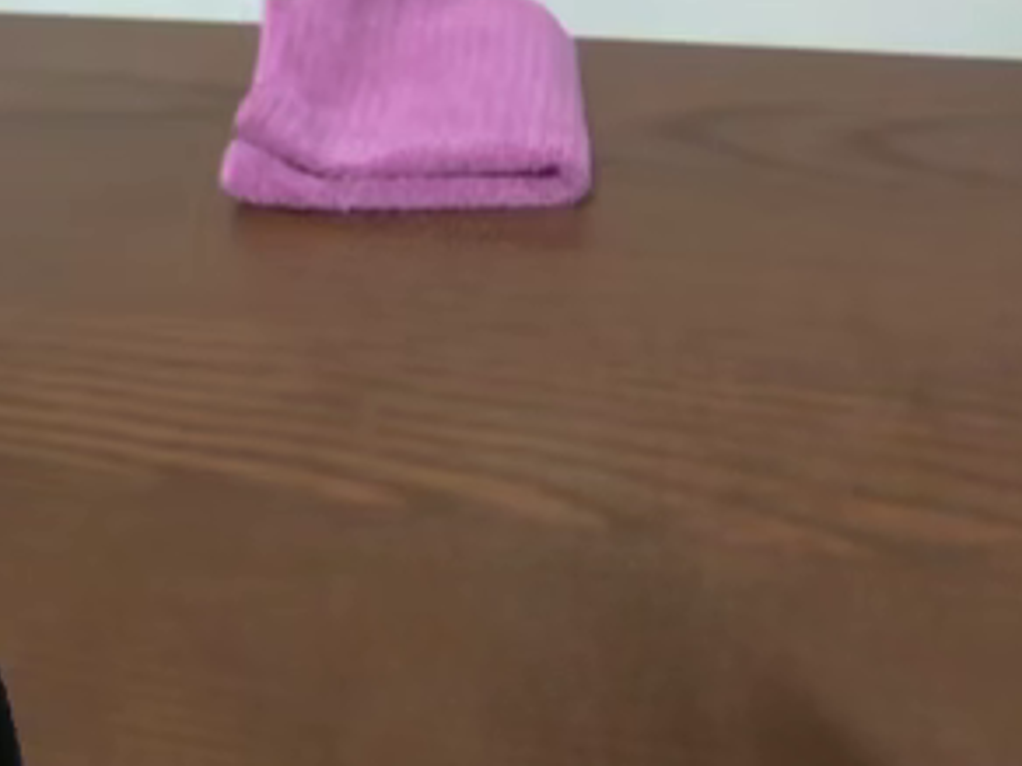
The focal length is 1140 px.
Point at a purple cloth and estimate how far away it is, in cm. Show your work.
Position in the image: (414, 99)
Edge pixels: (257, 76), (575, 76)
Size in the image = 575 - 257 = 318 px
True size ≈ 13.5 cm
Distance from the camera = focal length × true size / size in the image = 1140 × 13.5 / 318 = 48.4 cm
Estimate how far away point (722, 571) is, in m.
0.313
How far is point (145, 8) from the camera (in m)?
0.701
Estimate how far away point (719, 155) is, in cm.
51.0
